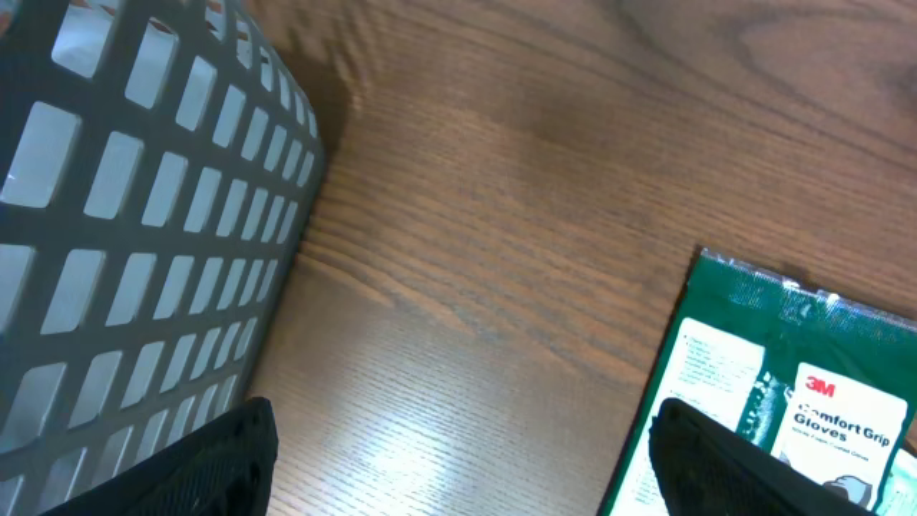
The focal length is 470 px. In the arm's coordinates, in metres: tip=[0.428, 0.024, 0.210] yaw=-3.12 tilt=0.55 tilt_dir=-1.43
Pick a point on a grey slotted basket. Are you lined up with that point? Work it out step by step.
Grey slotted basket: pixel (164, 156)
Spot straight below the gripper: (482, 337)
Gap right in the picture ~ -0.104 m
Gap up in the picture ~ 0.072 m
Picture right, in the arm's axes = (cos(yaw), sin(yaw)) = (cos(-3.12), sin(-3.12)) = (-1.000, -0.022)
Picture up, in the arm's axes = (-sin(yaw), cos(yaw)) = (0.022, -1.000)
Move = gap right * picture right + gap up * picture up = -0.104 * (-1.000, -0.022) + 0.072 * (0.022, -1.000) = (0.106, -0.070) m
New position = tip + move = (0.428, 0.024) + (0.106, -0.070) = (0.534, -0.046) m
Length of the move = sqrt(0.106**2 + (-0.070)**2) = 0.127 m
Lined up (within 0.02 m)? 0.127 >= 0.02, so no
